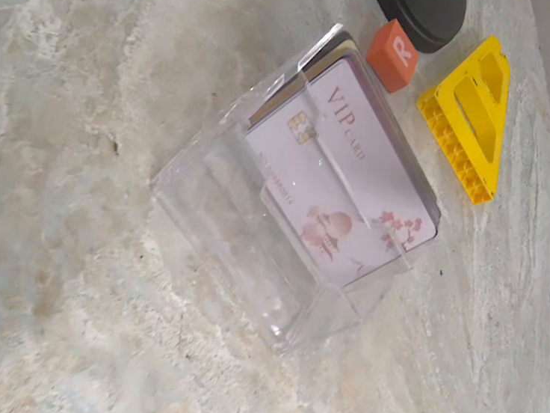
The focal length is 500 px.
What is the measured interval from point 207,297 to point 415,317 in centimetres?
17.3

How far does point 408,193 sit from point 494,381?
24.5cm

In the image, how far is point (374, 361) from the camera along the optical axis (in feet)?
1.000

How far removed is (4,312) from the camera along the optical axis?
0.167 m

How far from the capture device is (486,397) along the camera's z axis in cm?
39.1

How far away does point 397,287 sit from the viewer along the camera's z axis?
0.336 m

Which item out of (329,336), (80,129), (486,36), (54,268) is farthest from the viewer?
(486,36)

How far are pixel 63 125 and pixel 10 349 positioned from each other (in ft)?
0.278

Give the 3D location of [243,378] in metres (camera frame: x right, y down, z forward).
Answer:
(-0.016, 0.079, 0.233)

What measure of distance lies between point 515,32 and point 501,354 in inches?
12.04

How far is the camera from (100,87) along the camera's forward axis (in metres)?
0.218

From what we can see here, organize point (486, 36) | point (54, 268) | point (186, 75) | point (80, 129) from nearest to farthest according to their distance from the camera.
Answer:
point (54, 268) < point (80, 129) < point (186, 75) < point (486, 36)

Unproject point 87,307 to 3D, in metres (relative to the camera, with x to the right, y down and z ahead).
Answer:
(-0.075, 0.038, 0.189)

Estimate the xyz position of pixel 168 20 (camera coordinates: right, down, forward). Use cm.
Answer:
(-5.3, -7.9, 25.3)

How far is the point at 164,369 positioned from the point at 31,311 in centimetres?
6.0

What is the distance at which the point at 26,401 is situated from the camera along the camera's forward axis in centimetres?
16.4

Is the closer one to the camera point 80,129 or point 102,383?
point 102,383

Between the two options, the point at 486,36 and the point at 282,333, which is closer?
the point at 282,333

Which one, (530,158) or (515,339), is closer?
(515,339)

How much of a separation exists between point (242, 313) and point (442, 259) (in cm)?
19.8

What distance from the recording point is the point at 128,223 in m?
0.211

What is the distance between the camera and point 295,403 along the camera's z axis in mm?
252

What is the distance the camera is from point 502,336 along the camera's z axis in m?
0.428
